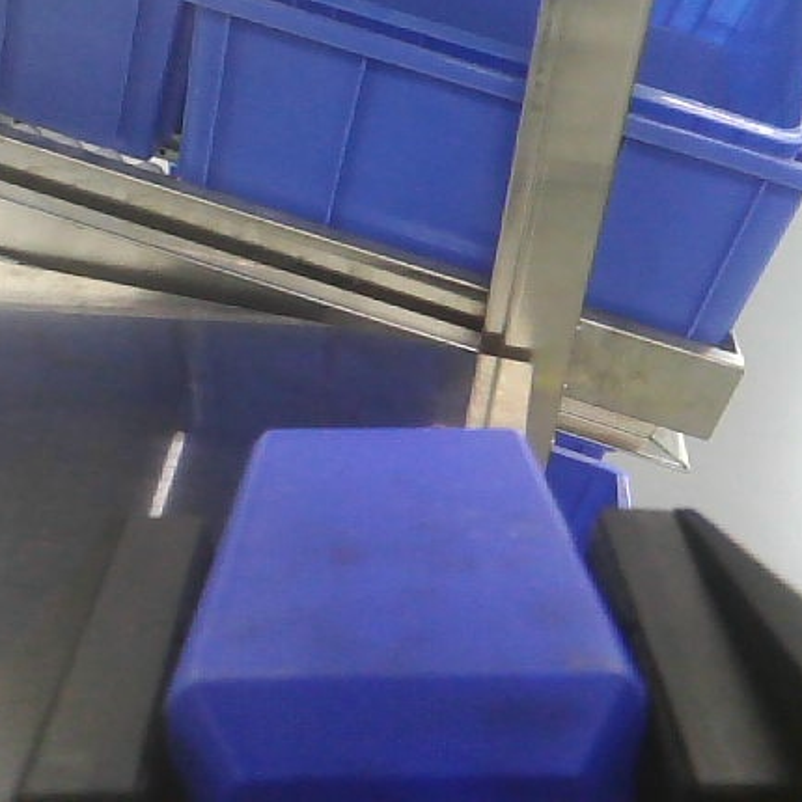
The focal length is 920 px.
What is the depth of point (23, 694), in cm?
8.2
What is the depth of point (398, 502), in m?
0.105
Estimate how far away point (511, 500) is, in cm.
10.4
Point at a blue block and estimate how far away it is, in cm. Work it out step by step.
Location: (403, 638)
Edge pixels: (198, 615), (608, 615)
Size in the image = 608 - 198 = 410 px
Real size ≈ 3.8 cm
Depth = focal length × real size / size in the image = 920 × 3.8 / 410 = 8.5 cm
